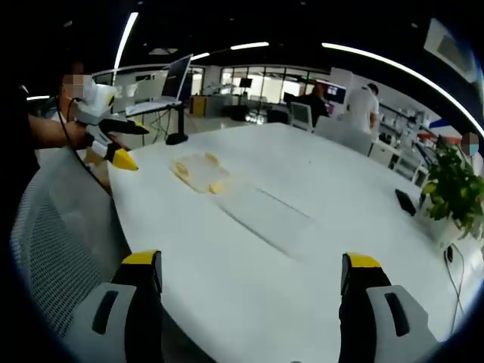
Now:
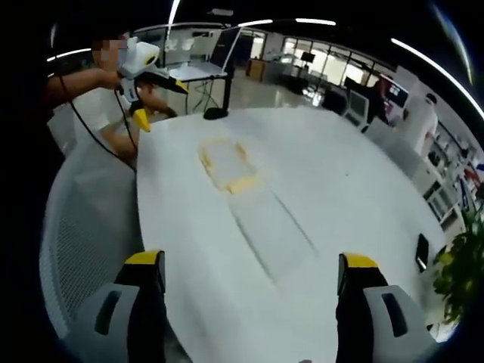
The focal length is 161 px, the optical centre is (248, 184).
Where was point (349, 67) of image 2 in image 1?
[285, 83]
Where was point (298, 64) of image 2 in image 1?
[237, 92]
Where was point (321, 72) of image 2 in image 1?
[260, 95]
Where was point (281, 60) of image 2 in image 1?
[221, 92]
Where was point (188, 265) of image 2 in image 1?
[193, 266]
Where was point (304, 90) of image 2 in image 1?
[246, 116]
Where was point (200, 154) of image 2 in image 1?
[173, 170]
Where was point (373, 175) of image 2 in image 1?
[333, 158]
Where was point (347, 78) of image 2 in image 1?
[285, 93]
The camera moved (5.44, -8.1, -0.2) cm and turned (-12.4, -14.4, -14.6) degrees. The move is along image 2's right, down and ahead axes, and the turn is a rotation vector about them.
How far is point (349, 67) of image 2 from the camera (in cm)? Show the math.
Match in image 1: (285, 83)
Lens distortion: too large to triangulate
Estimated depth ≈ 343.8 cm
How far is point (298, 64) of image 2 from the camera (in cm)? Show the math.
Match in image 1: (237, 92)
Lens distortion: too large to triangulate
Estimated depth ≈ 413.7 cm
